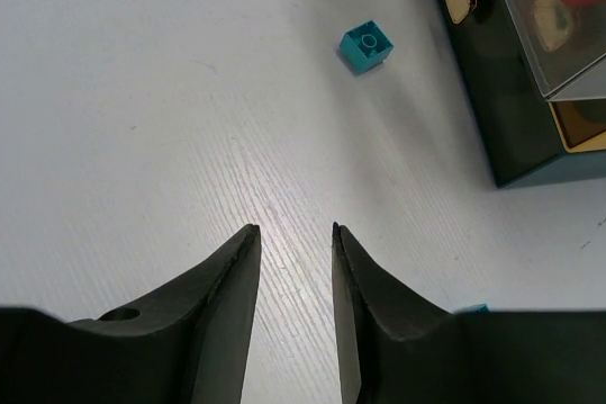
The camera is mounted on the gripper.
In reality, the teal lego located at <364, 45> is 0.04 meters wide.
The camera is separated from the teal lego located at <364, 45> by 0.37 meters.
